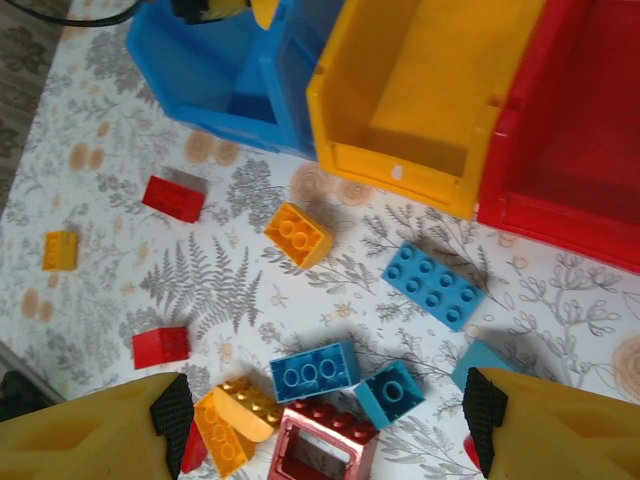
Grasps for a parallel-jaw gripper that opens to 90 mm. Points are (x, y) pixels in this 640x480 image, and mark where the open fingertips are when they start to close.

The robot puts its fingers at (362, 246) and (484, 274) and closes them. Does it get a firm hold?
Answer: No

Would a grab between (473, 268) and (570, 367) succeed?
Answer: No

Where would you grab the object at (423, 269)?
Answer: [[412, 316], [456, 253]]

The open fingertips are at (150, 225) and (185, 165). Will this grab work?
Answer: Yes

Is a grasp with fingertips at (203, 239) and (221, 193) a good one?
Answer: No

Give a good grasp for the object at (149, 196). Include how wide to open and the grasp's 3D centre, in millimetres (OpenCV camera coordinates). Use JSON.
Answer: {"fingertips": [[169, 225], [186, 175]], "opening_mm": 54, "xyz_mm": [-149, -40, 400]}

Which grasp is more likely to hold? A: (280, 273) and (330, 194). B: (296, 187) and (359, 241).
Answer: A

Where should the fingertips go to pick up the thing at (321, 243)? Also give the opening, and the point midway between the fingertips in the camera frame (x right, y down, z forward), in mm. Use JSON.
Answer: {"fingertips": [[289, 263], [327, 210]], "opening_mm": 55, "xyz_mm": [-12, -2, 321]}

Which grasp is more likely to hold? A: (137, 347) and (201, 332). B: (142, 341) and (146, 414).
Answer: A

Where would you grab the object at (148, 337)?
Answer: [[165, 319], [172, 375]]

